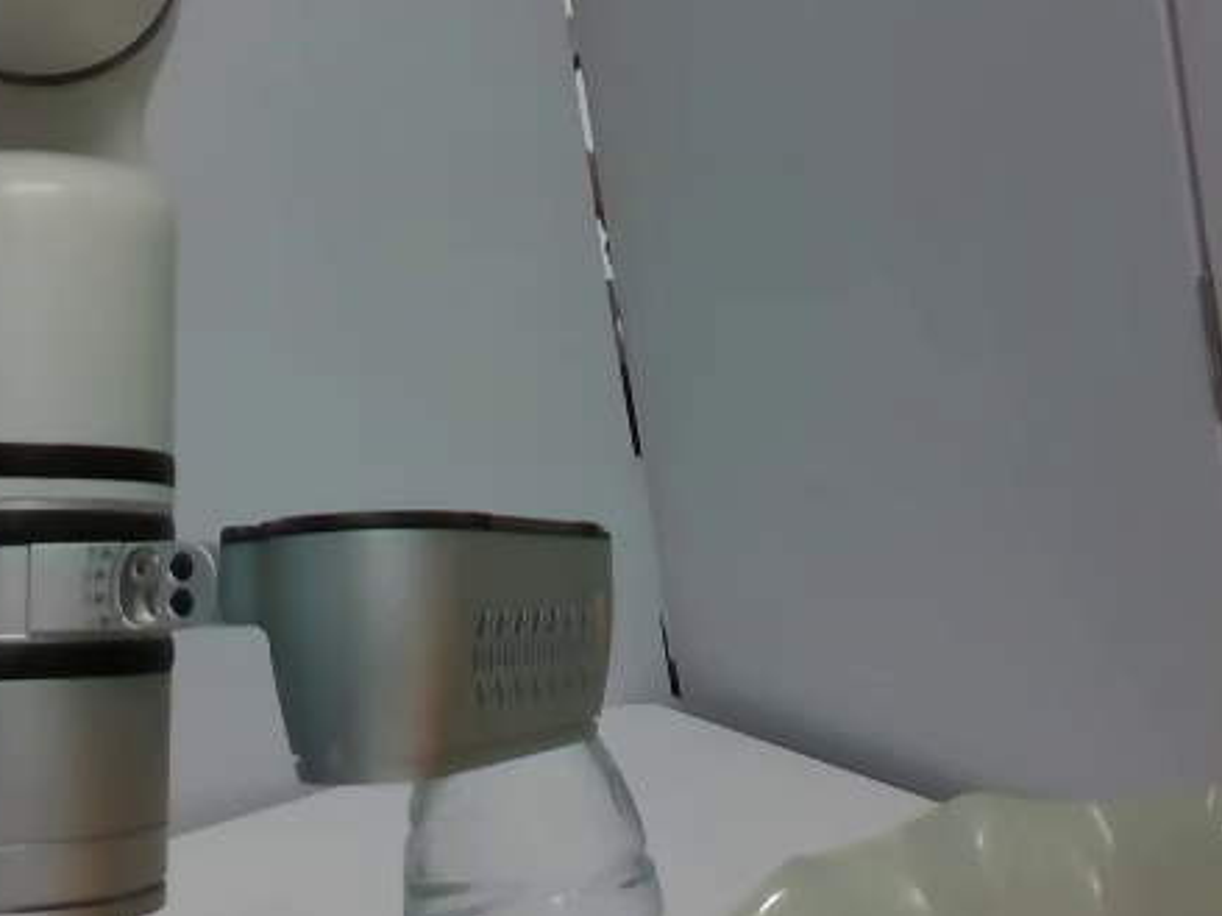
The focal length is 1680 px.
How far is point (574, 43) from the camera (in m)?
0.897
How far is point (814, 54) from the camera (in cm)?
70.9
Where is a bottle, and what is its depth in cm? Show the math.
Location: (519, 906)
Opposite edges: (405, 868), (655, 868)
Size in the image = 655 − 405 = 250 px
Actual size ≈ 5.7 cm
Distance = focal length × actual size ÷ size in the image = 1680 × 5.7 ÷ 250 = 38.3 cm
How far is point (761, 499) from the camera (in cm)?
80.8
